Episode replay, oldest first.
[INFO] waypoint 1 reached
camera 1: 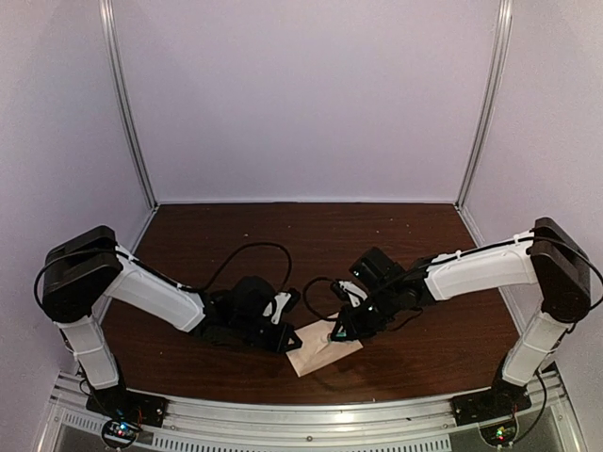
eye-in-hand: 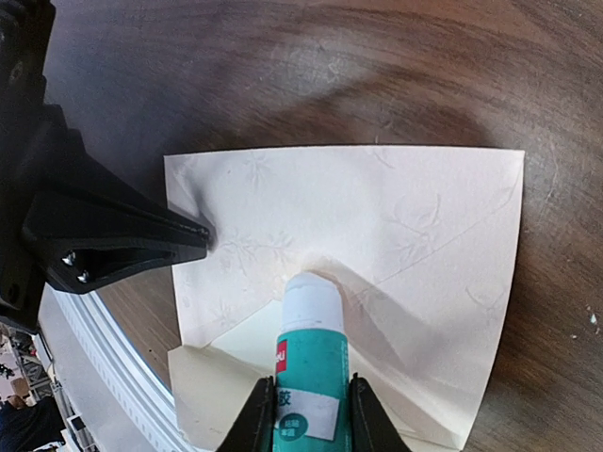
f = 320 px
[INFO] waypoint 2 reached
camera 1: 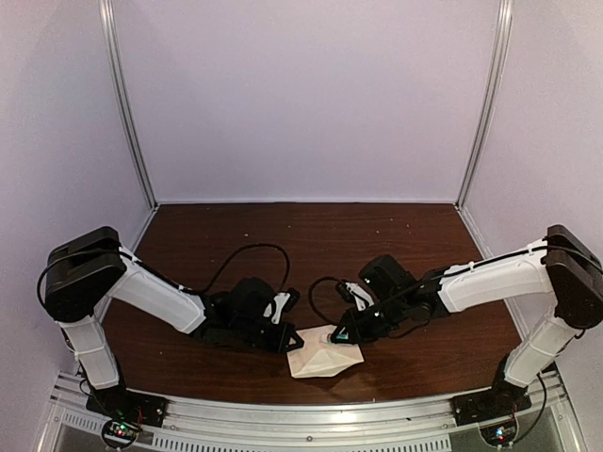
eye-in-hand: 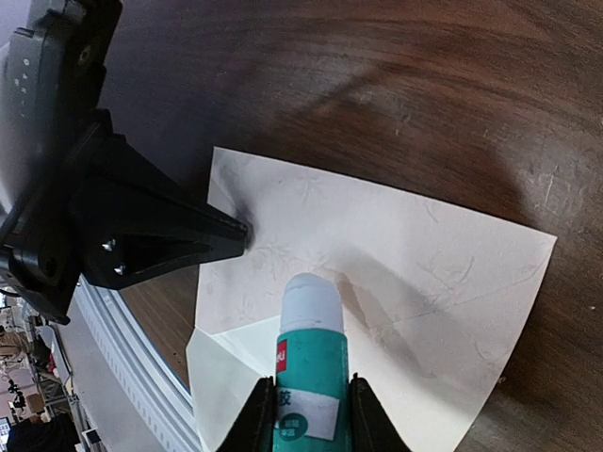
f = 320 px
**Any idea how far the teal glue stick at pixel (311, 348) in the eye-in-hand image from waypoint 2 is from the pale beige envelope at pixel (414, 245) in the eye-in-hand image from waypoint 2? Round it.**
5 cm

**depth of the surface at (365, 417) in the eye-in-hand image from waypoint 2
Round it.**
7 cm

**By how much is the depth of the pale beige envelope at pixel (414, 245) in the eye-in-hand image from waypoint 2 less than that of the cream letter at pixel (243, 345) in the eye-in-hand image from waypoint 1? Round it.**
4 cm

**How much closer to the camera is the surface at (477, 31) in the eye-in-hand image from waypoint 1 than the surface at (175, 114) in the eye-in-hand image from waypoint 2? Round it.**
11 cm

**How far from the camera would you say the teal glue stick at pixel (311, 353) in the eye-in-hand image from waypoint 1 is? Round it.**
9 cm

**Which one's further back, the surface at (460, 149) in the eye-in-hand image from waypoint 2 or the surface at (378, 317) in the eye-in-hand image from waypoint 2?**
the surface at (378, 317) in the eye-in-hand image from waypoint 2

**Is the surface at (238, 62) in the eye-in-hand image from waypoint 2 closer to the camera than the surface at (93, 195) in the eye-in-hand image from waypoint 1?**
no

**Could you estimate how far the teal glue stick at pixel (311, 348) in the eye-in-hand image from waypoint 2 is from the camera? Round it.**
9 cm

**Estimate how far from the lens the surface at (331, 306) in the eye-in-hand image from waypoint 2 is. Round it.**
10 cm

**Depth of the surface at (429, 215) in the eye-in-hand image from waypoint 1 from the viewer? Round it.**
9 cm

